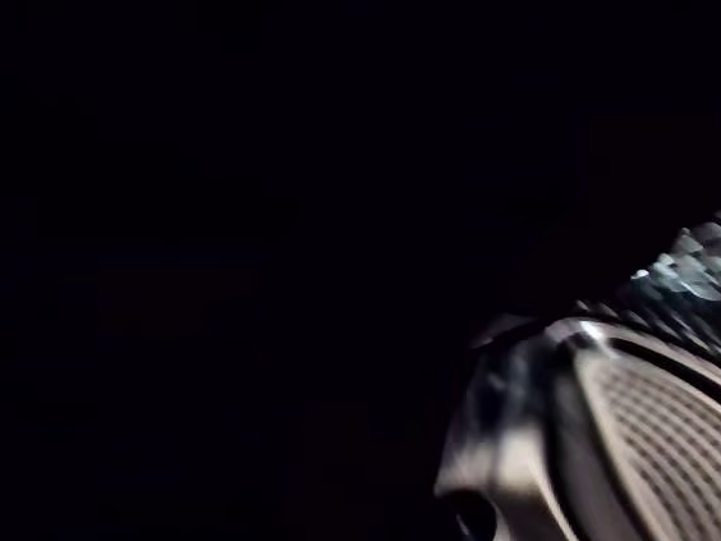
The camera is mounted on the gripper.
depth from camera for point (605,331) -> Close to 2.6 inches.
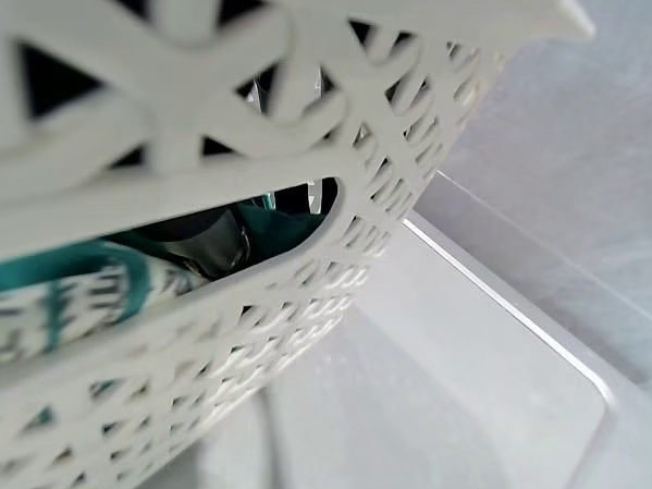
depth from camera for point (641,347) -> Close to 9.1 inches.
